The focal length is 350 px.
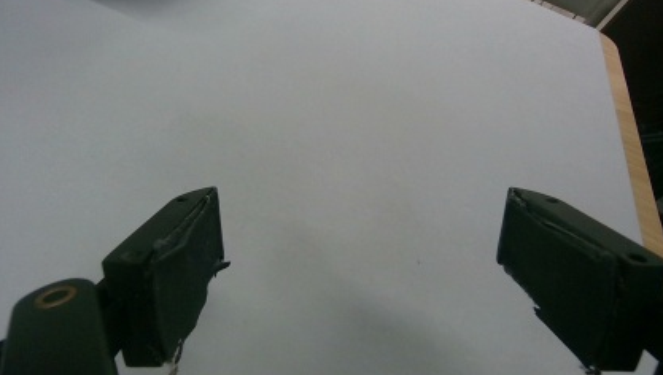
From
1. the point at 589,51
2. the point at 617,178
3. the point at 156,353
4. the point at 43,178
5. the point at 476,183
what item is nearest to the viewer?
the point at 156,353

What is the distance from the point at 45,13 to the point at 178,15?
6.6 cm

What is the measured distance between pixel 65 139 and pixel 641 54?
1568 mm

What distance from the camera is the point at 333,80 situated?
0.205 metres

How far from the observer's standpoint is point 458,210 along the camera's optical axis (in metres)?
0.174

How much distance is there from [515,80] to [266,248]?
0.221m

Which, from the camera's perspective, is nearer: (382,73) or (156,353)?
(156,353)

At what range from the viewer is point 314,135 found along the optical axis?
17.8 cm

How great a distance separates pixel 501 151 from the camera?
20.5 cm

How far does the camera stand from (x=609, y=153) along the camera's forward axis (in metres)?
0.229

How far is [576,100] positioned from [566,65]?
0.045 metres

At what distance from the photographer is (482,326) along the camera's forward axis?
14.4cm

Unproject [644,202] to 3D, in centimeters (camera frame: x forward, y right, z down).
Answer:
(23.2, 21.1, 1.0)

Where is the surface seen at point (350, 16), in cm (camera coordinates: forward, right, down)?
(24.6, 1.4, -12.3)

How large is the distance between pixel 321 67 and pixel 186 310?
0.552ft

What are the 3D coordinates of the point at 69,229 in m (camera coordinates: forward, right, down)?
(0.126, -0.097, 0.016)

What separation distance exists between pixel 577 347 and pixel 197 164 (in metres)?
0.144

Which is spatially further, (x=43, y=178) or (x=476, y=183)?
(x=476, y=183)

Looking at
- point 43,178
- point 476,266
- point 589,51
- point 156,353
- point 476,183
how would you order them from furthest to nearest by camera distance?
point 589,51
point 476,183
point 476,266
point 43,178
point 156,353

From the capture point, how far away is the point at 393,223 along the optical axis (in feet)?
0.528

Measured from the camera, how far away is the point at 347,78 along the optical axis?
20.8 cm

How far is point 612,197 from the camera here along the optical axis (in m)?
0.206

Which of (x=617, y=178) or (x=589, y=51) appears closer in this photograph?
(x=617, y=178)
